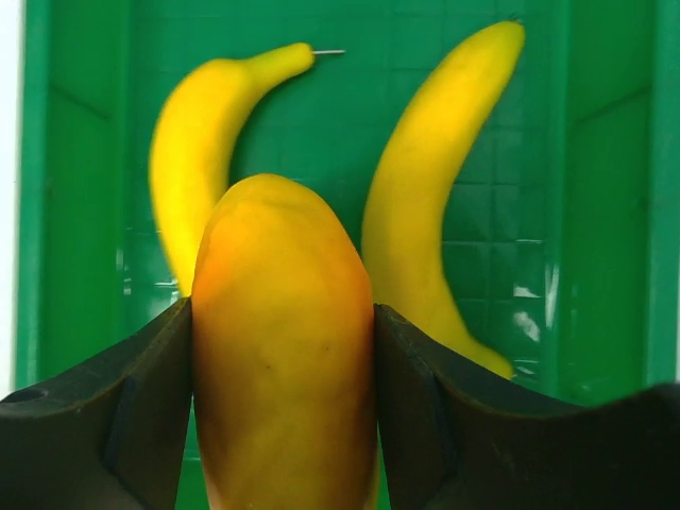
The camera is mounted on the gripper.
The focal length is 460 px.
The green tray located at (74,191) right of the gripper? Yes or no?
no
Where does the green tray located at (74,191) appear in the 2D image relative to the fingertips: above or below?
In the 2D image, the green tray located at (74,191) is above the fingertips.
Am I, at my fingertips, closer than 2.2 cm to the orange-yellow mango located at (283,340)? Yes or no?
no
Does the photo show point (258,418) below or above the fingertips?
Point (258,418) appears below the fingertips in the photo.
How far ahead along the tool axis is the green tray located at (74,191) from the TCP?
6.4 cm along the approach axis.
